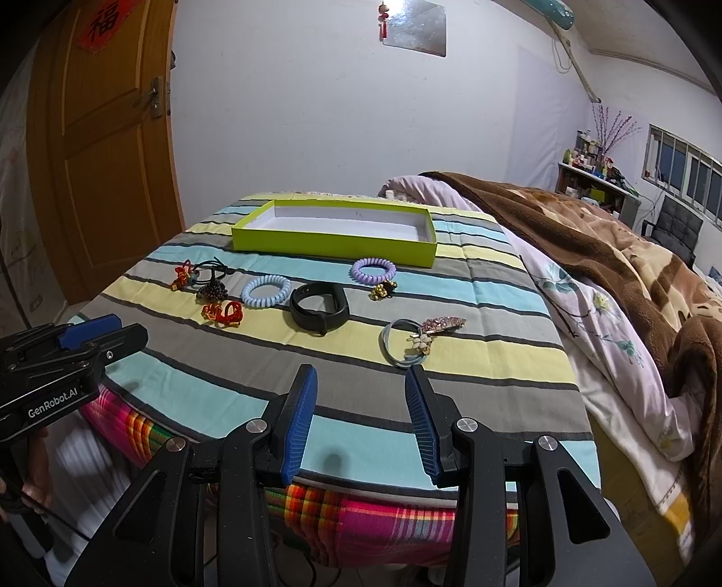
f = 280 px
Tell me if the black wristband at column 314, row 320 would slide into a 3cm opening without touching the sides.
No

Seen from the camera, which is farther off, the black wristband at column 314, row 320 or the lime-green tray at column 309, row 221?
The lime-green tray

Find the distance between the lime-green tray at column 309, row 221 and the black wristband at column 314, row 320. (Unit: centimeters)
27.5cm

